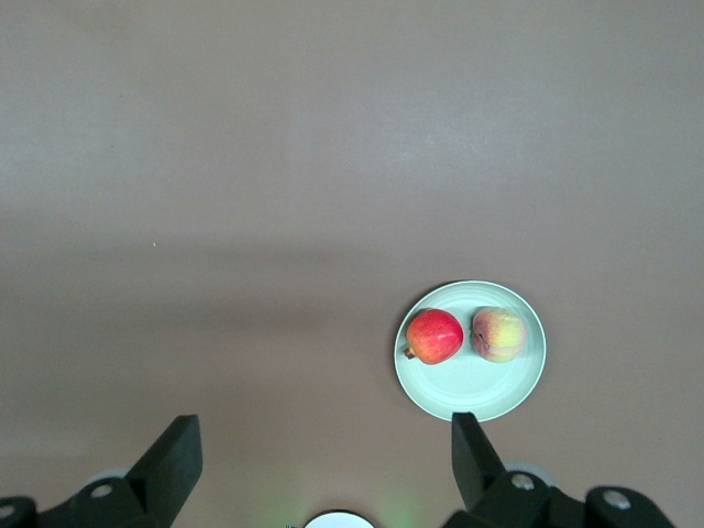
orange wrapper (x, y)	no orange wrapper in view
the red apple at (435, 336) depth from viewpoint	55.8 cm
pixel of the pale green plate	(473, 391)
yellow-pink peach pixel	(498, 333)
